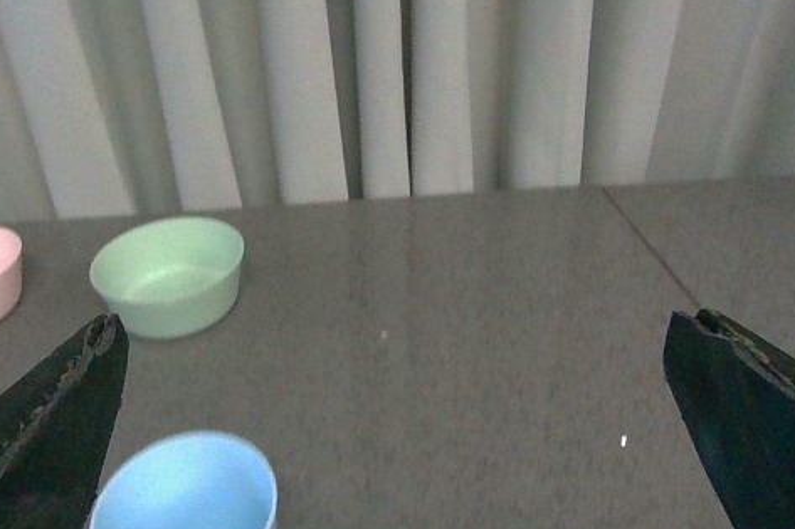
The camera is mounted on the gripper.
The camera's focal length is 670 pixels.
the blue cup located at (190, 504) distance from fingertips - 25.9 cm
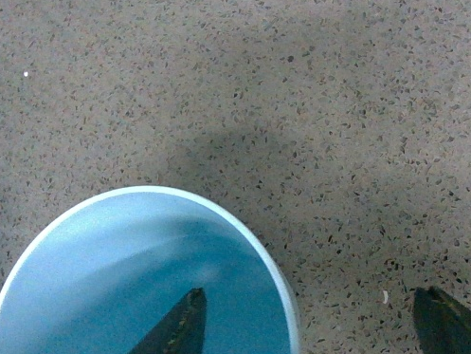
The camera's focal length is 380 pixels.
the blue cup located at (112, 264) distance from fingertips - 6.1 cm
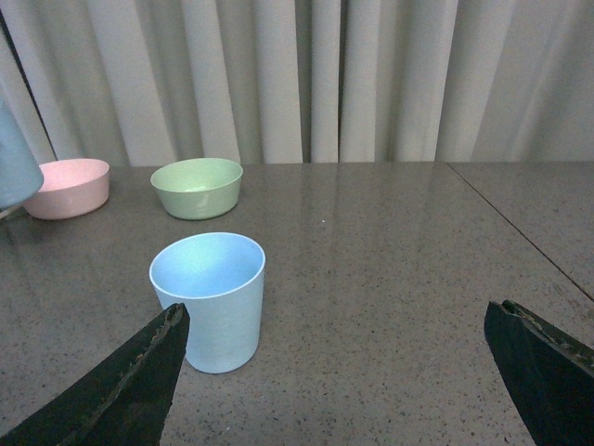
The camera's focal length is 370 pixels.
the blue cup located at (211, 273) distance from fingertips - 20.5 cm
